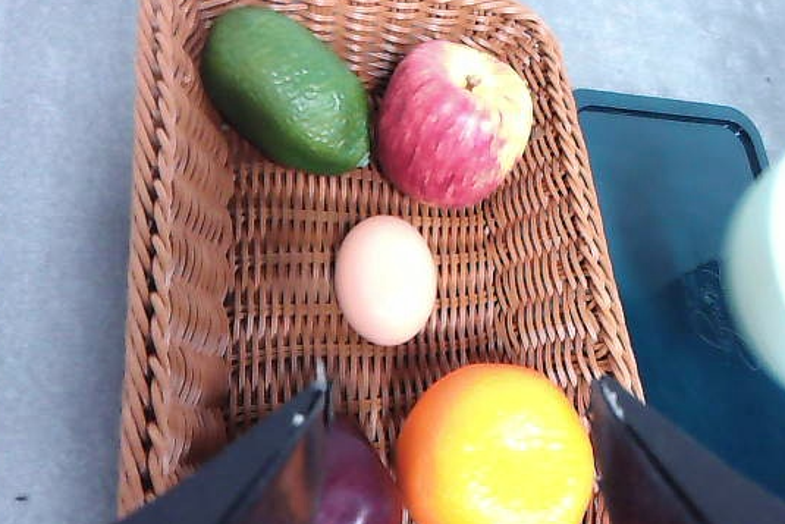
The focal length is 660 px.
(1) open gripper how much for the dark green oblong fruit at 282,88?
Solution: Around 5.4 centimeters.
(2) Camera-wise, the orange fruit at 495,458 or the wicker basket at 234,316, which is closer?
Solution: The orange fruit.
(3) Along the viewing direction, how far away is the dark green oblong fruit at 282,88?
Solution: Around 28.0 centimeters.
